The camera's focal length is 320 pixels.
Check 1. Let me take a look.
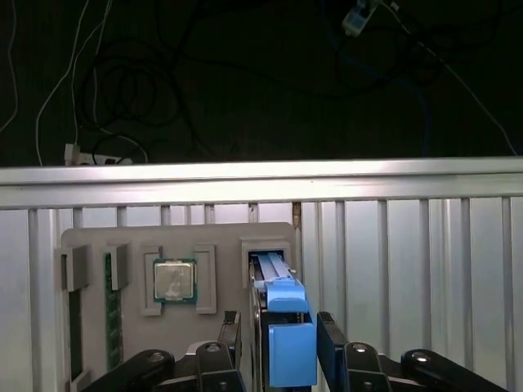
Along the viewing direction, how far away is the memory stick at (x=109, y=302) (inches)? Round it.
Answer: 10 in.
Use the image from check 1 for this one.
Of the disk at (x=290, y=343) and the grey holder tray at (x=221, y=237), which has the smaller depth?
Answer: The disk.
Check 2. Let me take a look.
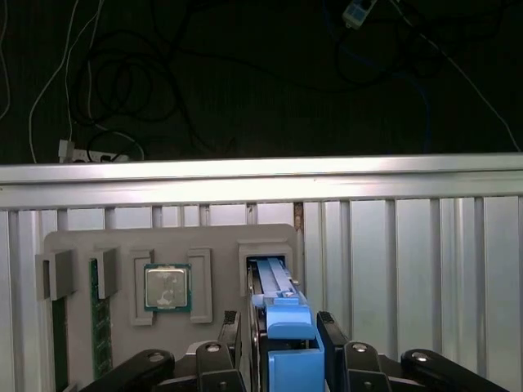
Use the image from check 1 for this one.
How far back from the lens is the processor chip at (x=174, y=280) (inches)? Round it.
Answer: 11 in.
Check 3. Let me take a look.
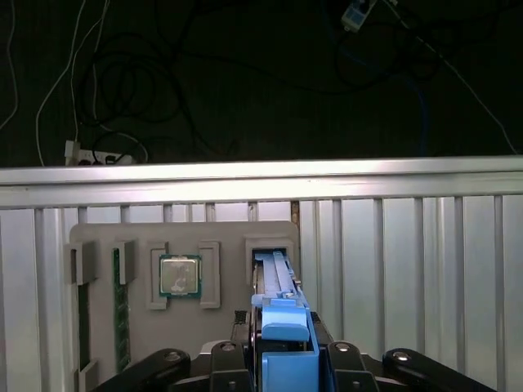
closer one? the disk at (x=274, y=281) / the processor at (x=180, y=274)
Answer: The disk.
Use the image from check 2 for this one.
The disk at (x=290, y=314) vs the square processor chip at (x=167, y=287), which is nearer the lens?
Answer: The disk.
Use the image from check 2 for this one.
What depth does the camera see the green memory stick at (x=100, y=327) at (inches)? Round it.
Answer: 10 in.
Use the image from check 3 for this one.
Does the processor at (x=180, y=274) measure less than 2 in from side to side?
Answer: Yes.
